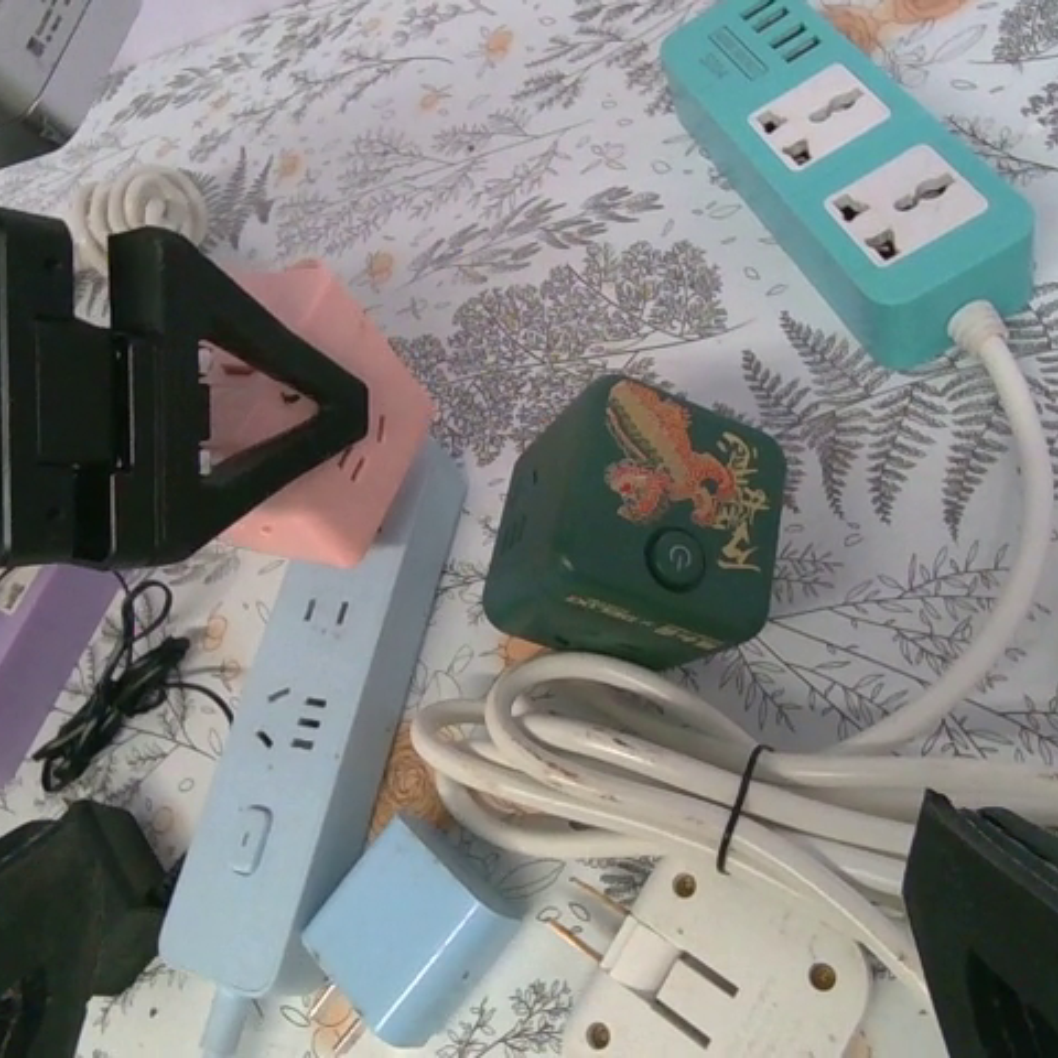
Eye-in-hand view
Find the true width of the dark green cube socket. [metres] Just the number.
0.070
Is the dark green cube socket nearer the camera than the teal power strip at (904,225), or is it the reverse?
dark green cube socket
